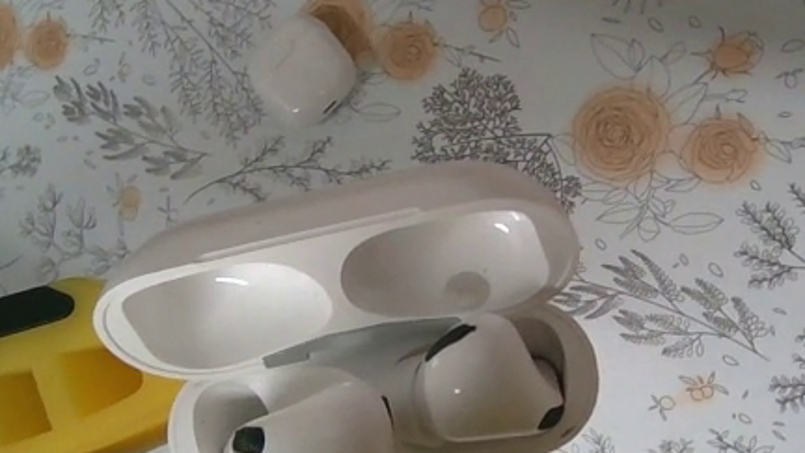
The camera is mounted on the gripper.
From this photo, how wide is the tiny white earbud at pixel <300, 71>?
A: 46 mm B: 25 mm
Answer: A
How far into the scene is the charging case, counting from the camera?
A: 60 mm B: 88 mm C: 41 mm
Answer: B
